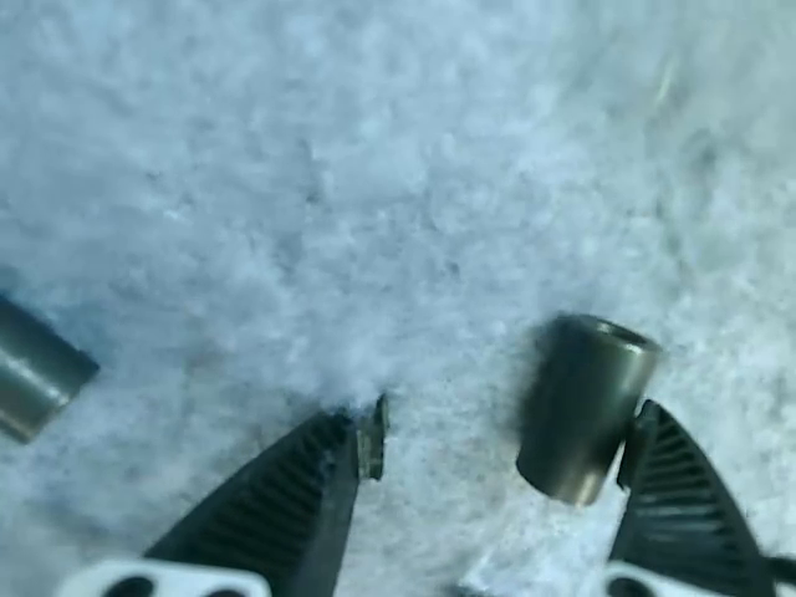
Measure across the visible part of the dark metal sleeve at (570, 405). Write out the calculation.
True size ~ 2.1 cm
Edges: (533, 391), (629, 427)
Size in pixels = sqrt((629 - 533)**2 + (427 - 391)**2) = 103 px
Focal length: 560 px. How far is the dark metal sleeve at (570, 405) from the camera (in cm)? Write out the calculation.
Depth = focal length * true size / size in pixels = 560 * 2.1 / 103 = 11.4 cm
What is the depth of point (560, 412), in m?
0.117
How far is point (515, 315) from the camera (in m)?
0.120
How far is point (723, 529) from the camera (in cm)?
8.6
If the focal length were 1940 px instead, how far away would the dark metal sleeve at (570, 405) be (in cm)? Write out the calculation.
Depth = focal length * true size / size in pixels = 1940 * 2.1 / 103 = 39.6 cm
